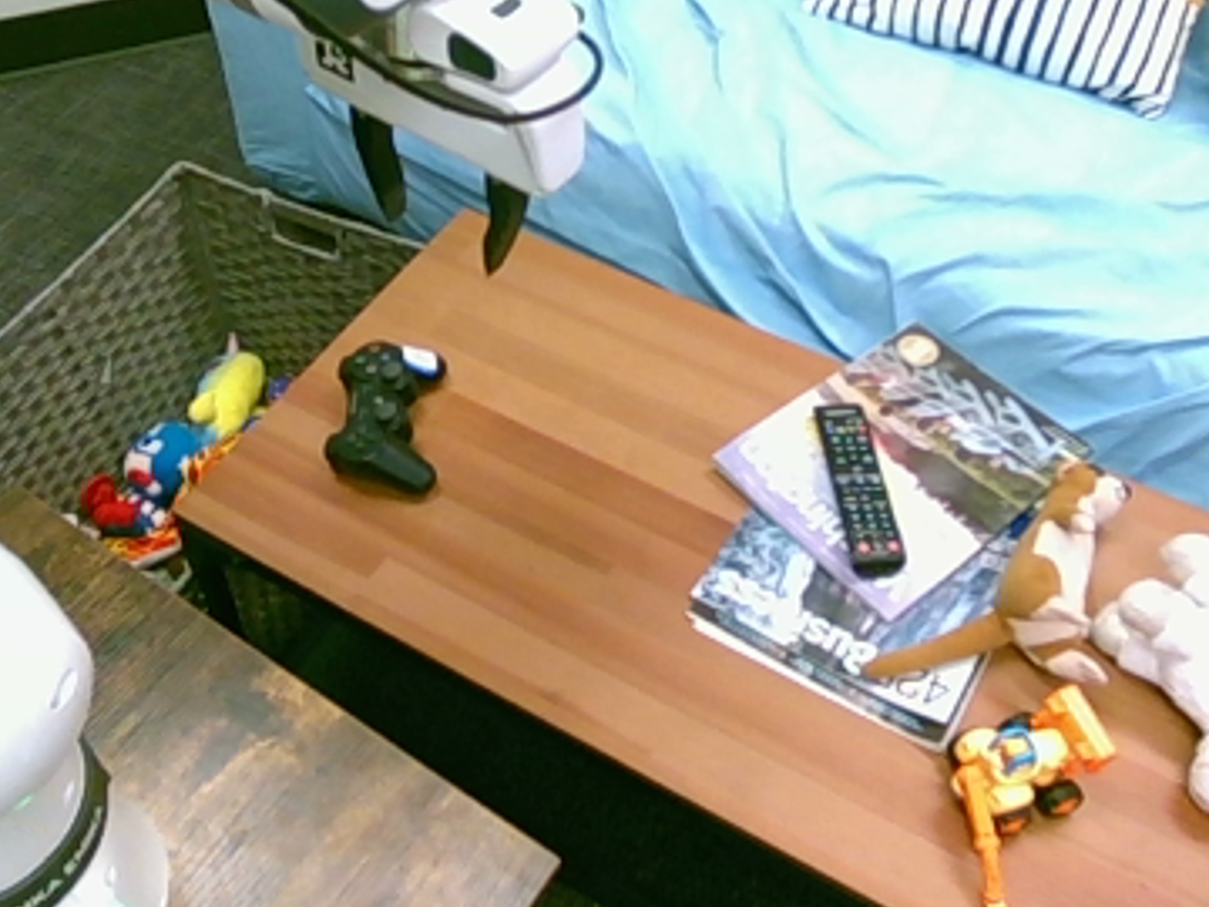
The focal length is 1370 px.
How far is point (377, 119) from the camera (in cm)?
88.2
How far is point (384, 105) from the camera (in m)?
0.857
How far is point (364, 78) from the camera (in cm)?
85.3
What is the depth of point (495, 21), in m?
0.756
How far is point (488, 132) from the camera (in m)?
0.811
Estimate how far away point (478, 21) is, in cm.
75.3
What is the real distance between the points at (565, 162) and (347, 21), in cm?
18.6
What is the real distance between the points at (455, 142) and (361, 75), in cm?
7.6
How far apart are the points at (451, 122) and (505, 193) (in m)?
0.055
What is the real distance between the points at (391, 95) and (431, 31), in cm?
9.7
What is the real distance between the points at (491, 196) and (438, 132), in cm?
5.2
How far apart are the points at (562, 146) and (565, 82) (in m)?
0.037
